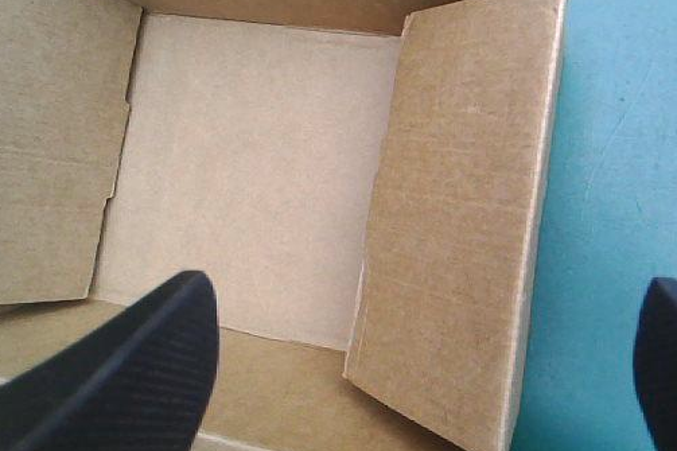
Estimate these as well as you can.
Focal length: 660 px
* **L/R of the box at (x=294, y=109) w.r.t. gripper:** left
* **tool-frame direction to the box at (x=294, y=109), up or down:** down
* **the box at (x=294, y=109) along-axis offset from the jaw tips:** 0.262 meters
